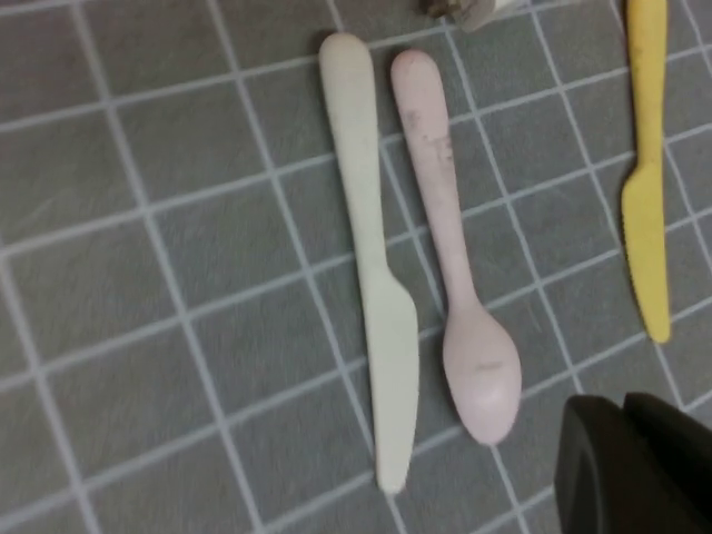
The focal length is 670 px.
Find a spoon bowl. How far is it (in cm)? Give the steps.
Position in the image: (480, 378)
Endpoints: (466, 311), (503, 438)
Span in pixels = sqrt((503 - 466)^2 + (438 - 311)^2) = 132 px
Actual span ≈ 5.3 cm
Distance = focal length * actual span / span in pixels = 670 * 5.3 / 132 = 26.9 cm
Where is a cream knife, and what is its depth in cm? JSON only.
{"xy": [372, 300], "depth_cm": 26.2}
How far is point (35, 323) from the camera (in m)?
0.224
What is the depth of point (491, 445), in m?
0.273
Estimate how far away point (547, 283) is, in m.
0.296
